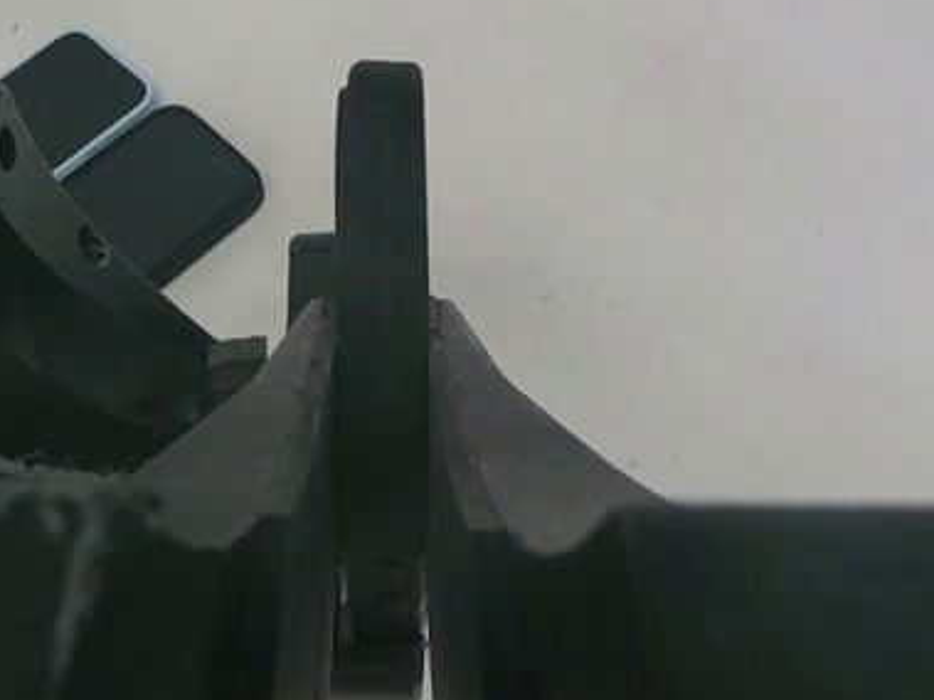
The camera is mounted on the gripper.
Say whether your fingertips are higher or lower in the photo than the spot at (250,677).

Higher

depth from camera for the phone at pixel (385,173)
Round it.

Approx. 13 centimeters

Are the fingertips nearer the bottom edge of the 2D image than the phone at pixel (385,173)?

Yes

